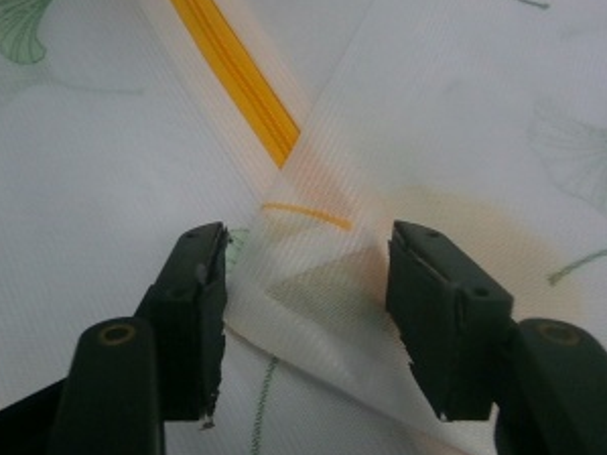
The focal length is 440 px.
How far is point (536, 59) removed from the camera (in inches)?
5.72

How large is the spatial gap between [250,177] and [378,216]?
37 millimetres

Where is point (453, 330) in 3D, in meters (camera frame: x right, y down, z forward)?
(0.023, 0.016, 0.071)

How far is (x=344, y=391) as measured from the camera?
0.340ft

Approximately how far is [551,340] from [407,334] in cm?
2.6

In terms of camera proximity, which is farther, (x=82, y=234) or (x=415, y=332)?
(x=82, y=234)

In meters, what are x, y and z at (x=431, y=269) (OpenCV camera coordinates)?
(0.022, 0.007, 0.078)

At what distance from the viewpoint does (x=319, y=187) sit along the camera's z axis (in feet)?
0.401

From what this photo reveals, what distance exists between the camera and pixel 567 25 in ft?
0.497

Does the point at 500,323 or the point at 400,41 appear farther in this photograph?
the point at 400,41

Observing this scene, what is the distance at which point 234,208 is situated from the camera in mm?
119

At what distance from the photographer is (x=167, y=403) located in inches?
2.73

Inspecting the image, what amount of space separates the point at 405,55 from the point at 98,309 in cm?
11.8

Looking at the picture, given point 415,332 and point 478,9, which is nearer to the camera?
point 415,332

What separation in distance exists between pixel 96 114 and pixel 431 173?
0.324ft

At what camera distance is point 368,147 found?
129 millimetres

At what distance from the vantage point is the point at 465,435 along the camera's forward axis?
9.9 centimetres
